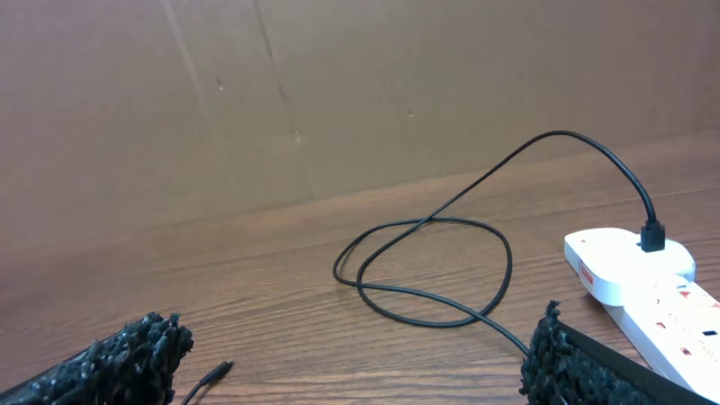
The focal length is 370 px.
[INFO] the socket strip at [641, 280] ahead of fingertips along the gripper's pointing direction: 14.4 cm
[INFO] required lateral move for the socket strip at [641, 280]: right
